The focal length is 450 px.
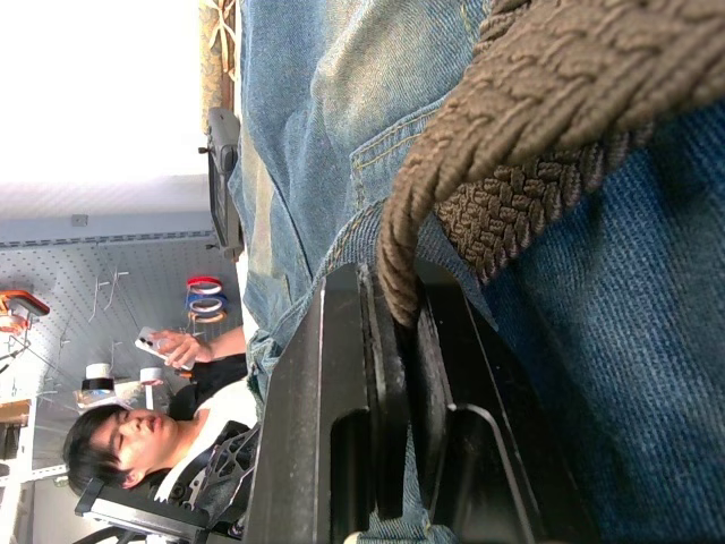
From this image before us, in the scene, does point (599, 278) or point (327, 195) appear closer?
point (599, 278)

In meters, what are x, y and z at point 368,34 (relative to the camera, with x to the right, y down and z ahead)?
(0.002, -0.079, 0.150)

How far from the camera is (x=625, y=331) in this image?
0.076 meters

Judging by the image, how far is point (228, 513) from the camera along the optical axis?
20.7cm

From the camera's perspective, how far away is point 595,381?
8.1cm

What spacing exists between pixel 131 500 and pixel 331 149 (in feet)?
0.619

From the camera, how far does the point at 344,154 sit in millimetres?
183

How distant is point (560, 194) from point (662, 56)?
27 mm

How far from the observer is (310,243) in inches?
9.52

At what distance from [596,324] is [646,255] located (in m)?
0.015

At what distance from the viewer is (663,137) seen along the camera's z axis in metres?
0.069

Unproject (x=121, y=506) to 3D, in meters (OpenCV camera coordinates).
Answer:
(-0.112, 0.112, 0.200)

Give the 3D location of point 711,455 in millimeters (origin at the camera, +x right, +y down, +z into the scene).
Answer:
(53, 29, 65)

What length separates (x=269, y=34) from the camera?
240 mm

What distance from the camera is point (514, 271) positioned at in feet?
0.328

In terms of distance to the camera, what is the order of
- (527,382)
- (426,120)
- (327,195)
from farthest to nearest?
1. (327,195)
2. (426,120)
3. (527,382)

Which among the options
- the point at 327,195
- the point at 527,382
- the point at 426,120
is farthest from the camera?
the point at 327,195

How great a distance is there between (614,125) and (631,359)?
40mm

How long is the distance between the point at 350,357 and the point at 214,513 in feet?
0.641

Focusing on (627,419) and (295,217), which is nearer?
(627,419)

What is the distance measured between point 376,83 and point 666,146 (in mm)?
105

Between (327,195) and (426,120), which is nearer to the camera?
(426,120)

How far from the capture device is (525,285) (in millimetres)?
98
